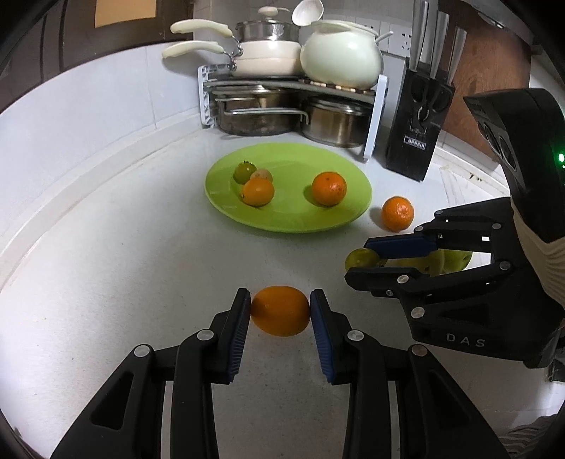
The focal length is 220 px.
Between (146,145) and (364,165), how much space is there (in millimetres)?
441

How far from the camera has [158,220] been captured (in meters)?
0.236

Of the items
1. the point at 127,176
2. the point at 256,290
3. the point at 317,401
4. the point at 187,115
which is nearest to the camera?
the point at 317,401

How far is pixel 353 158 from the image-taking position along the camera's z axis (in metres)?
0.377

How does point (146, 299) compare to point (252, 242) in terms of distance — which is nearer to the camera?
point (146, 299)

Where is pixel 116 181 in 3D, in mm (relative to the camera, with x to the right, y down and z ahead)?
(-304, -108, 307)

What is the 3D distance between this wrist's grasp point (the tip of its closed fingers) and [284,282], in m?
0.056

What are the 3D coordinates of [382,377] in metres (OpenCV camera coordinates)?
(0.032, 0.044, 0.053)

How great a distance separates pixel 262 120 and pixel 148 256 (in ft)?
1.142

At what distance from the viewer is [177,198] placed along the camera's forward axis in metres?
0.267

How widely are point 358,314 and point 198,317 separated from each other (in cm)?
13.1

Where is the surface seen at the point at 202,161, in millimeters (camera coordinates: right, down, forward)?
(-136, -138, 347)

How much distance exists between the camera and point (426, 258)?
0.160 m

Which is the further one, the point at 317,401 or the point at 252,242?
the point at 252,242

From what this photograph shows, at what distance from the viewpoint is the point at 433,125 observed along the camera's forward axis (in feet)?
0.871

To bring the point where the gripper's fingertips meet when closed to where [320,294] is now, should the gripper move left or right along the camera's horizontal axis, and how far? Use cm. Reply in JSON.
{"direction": "right", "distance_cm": 2.2}

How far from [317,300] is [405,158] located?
350 mm

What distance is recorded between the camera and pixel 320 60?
26.5 cm

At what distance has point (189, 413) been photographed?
0.040 meters

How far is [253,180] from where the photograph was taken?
23.6 centimetres

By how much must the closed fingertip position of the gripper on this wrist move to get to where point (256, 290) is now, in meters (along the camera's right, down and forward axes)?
(-0.019, 0.008, 0.049)

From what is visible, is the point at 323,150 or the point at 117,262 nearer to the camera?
the point at 117,262

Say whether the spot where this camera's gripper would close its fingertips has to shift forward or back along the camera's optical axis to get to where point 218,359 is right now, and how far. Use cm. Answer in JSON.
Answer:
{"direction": "back", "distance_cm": 6.3}

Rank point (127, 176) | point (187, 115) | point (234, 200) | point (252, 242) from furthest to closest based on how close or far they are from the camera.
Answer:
point (187, 115)
point (127, 176)
point (234, 200)
point (252, 242)

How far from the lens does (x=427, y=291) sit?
0.089m

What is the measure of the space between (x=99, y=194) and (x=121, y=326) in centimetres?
27.7

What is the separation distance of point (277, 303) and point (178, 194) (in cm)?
23.2
